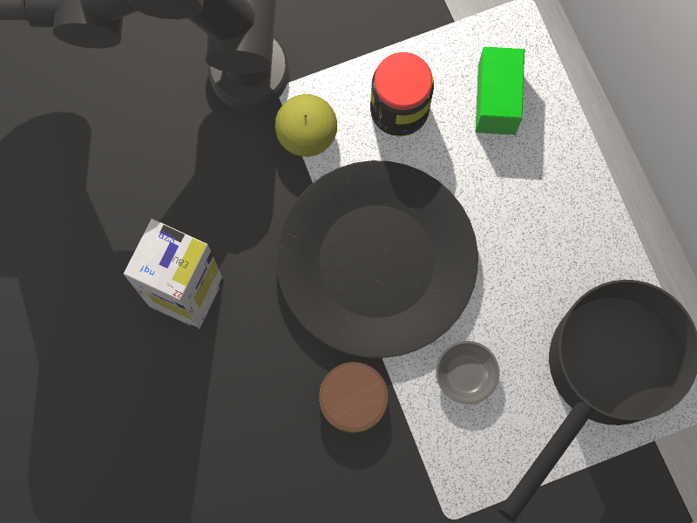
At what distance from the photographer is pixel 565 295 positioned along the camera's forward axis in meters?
1.718

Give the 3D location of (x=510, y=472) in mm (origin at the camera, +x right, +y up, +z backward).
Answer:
(202, -262, -1671)

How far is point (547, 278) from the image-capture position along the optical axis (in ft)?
5.651

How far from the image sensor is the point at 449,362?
1.692 metres

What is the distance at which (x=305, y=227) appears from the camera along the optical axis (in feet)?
5.645

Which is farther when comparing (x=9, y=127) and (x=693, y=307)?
(x=693, y=307)

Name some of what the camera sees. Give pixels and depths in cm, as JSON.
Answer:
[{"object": "jar", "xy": [401, 94], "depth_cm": 165.0}, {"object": "bowl", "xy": [467, 372], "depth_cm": 169.2}]

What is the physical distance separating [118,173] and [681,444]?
111.1 centimetres

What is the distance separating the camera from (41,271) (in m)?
1.721

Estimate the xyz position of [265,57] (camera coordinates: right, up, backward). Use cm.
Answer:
(-9.9, 24.2, -159.5)

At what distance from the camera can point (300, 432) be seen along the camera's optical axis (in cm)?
168.0

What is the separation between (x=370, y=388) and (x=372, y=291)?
0.429ft

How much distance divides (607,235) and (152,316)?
1.950ft

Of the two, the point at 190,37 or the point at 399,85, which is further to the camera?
the point at 190,37

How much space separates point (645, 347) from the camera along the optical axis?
1.700 metres

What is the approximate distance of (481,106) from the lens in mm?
1696

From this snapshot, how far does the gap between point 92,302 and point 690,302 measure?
112.0 centimetres
